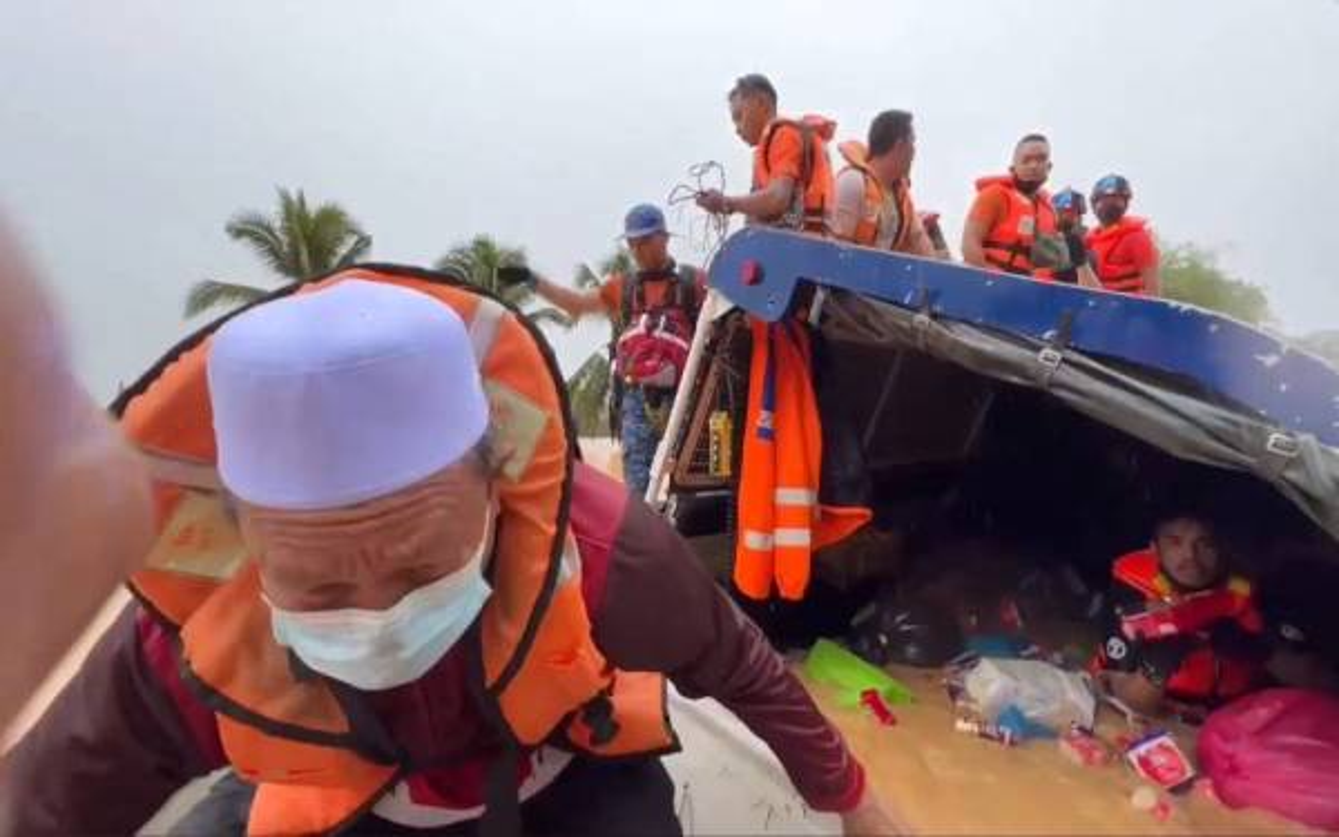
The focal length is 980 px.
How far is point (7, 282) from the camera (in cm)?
41.8
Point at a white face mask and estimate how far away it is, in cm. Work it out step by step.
Pixel: (389, 628)
Edge pixels: (302, 659), (492, 592)
Size in pixels = √((492 - 302)² + (659 - 592)²) = 201 px
True size ≈ 14.1 cm
Depth = focal length · true size / size in pixels = 980 · 14.1 / 201 = 68.7 cm
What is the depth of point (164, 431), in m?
0.676
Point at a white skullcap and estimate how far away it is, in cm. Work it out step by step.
Pixel: (342, 396)
Edge pixels: (215, 422), (476, 367)
Size in pixels = √((476 - 215)² + (422 - 367)²) = 267 px
True size ≈ 17.2 cm
Depth = focal length · true size / size in pixels = 980 · 17.2 / 267 = 63.1 cm
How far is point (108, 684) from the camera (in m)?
0.712
